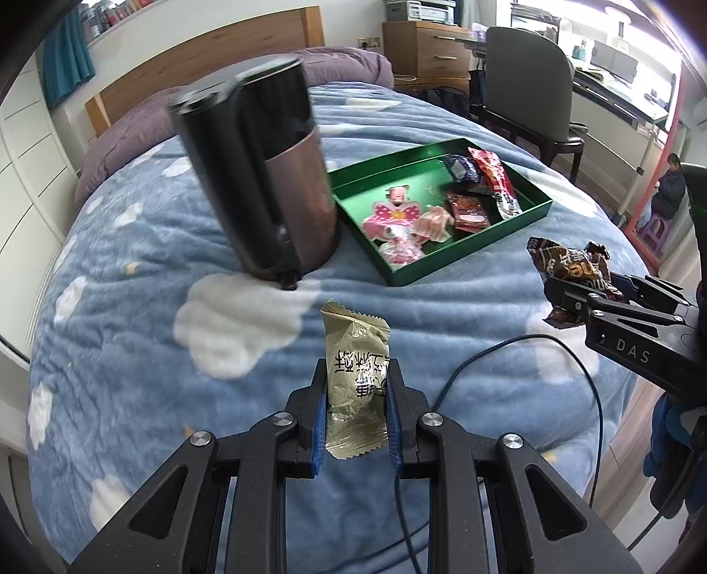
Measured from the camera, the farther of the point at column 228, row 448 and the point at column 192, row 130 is the point at column 192, row 130.
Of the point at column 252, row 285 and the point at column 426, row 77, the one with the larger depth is the point at column 426, row 77.
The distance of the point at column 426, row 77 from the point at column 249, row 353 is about 185.1 cm.
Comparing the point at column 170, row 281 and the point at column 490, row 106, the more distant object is the point at column 490, row 106.
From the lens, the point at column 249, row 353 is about 26.1 cm away.
